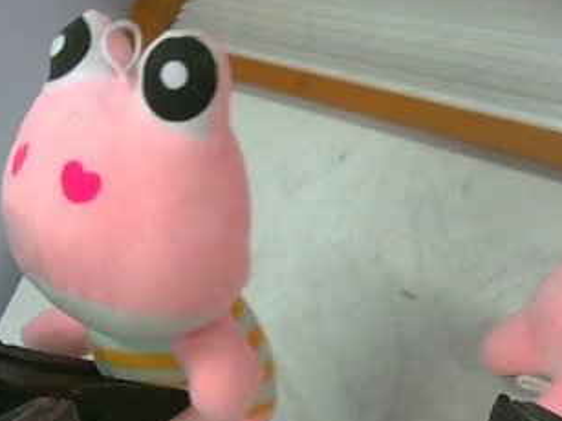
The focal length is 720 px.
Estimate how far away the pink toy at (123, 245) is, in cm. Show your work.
Actual size ≈ 8.5 cm
Edges: (17, 261), (249, 228)
Size in the image = √((249 − 17)² + (261 − 228)²) = 234 px
Depth = focal length × actual size / size in the image = 720 × 8.5 / 234 = 26.2 cm
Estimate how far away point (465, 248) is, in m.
0.441
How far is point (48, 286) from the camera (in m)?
0.263
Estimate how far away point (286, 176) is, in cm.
54.1
